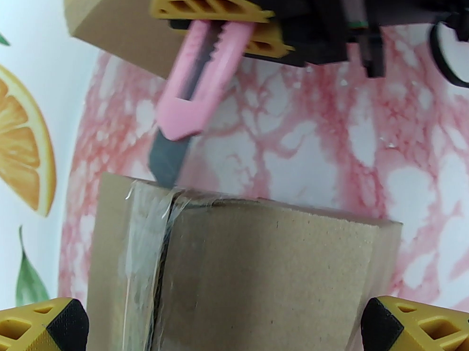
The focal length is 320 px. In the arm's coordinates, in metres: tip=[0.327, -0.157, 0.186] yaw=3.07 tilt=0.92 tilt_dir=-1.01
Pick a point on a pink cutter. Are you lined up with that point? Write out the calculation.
Pink cutter: pixel (181, 118)
Where the gripper would land if lowered straight down: (343, 260)
Offset right in the picture ≈ -0.017 m
Offset up in the picture ≈ 0.069 m
Picture right, in the arm's axes = (cos(yaw), sin(yaw)) = (cos(3.07), sin(3.07)) = (-0.997, 0.072)
Picture up, in the arm's axes = (-sin(yaw), cos(yaw)) = (-0.072, -0.997)
Move = offset right × picture right + offset up × picture up = -0.017 × (-0.997, 0.072) + 0.069 × (-0.072, -0.997) = (0.012, -0.070) m
Target = tip + move = (0.327, -0.157) + (0.012, -0.070) = (0.339, -0.227) m
Length of the move = √(0.012² + (-0.070)²) = 0.071 m
Lined up (within 0.02 m)? 0.071 ≥ 0.02, so no
